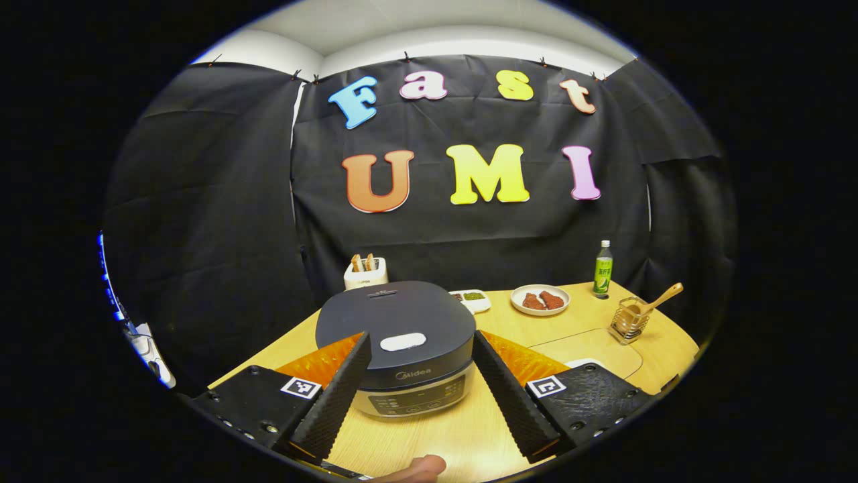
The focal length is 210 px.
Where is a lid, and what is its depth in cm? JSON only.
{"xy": [418, 323], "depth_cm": 24.6}
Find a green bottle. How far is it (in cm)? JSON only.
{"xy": [603, 259], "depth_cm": 53.8}
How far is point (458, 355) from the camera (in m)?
0.20
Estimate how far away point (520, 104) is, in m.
0.76
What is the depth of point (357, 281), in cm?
54.9
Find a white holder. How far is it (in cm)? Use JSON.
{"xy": [373, 277], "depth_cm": 55.8}
